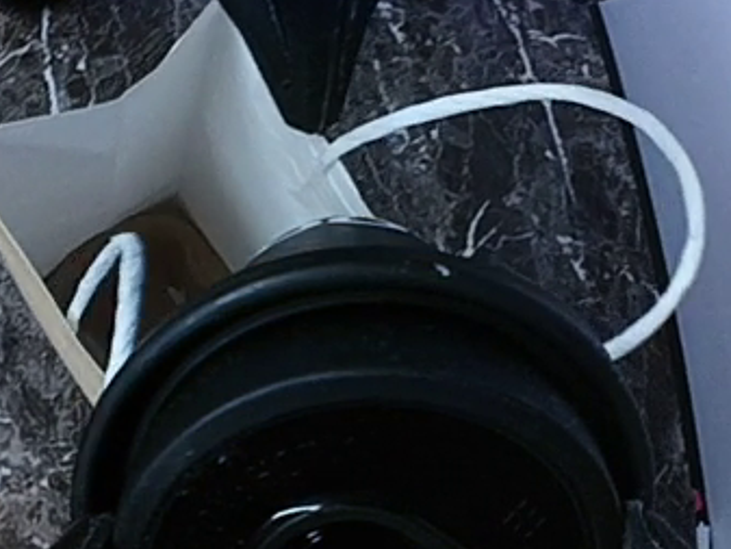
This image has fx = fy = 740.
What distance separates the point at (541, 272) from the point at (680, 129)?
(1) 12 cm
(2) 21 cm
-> 2
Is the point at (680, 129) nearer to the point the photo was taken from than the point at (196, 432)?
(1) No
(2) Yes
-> 1
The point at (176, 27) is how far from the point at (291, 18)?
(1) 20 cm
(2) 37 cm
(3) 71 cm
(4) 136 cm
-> 2
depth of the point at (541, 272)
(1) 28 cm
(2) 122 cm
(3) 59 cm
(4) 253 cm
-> 3
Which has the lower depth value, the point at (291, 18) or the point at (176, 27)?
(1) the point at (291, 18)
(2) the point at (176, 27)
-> 1
